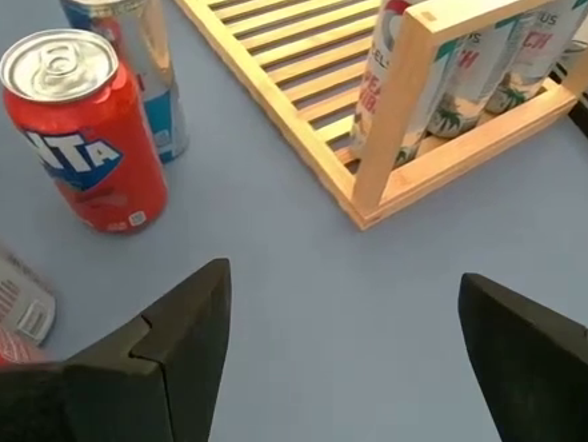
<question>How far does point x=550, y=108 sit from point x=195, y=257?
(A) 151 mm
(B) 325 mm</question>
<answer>B</answer>
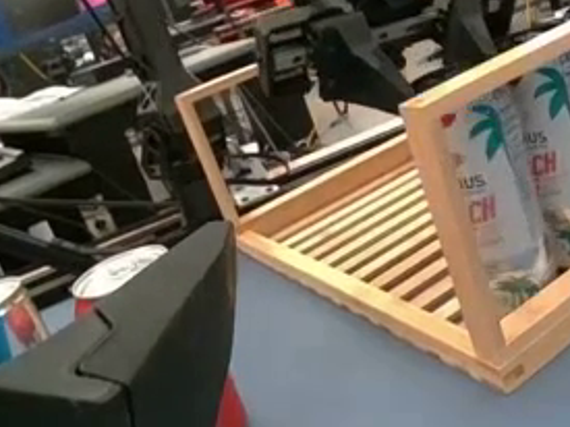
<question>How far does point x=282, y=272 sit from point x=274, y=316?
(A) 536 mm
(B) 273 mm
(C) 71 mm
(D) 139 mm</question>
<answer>C</answer>
